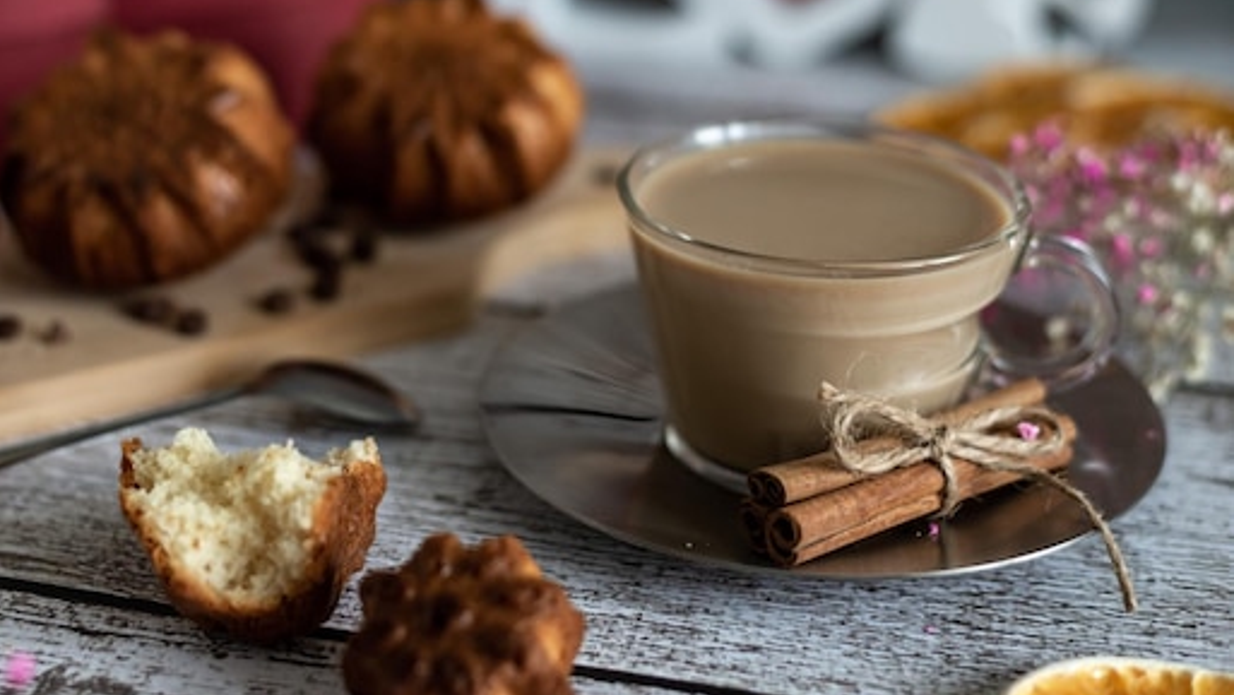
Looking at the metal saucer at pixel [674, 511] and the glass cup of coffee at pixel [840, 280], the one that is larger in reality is the metal saucer.
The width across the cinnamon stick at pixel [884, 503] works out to 0.4 in.
